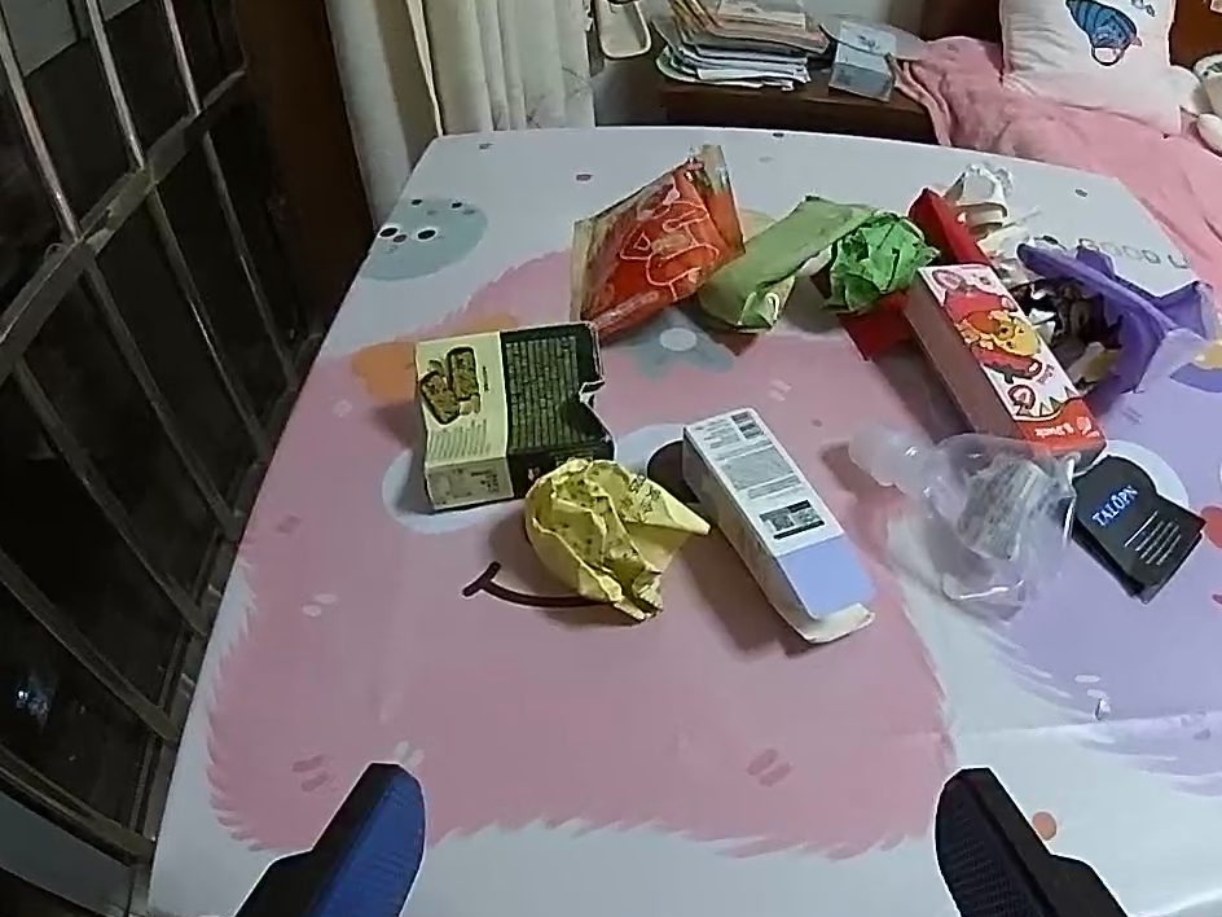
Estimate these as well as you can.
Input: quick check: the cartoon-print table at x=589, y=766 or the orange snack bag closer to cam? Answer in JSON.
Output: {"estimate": "cartoon-print table"}
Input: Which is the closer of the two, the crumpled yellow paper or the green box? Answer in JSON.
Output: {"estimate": "crumpled yellow paper"}
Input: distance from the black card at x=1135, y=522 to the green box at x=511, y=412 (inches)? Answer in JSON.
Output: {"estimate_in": 13.1}
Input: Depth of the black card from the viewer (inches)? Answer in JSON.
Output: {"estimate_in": 14.6}
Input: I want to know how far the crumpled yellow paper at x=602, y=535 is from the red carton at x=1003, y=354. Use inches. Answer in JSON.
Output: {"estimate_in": 9.5}
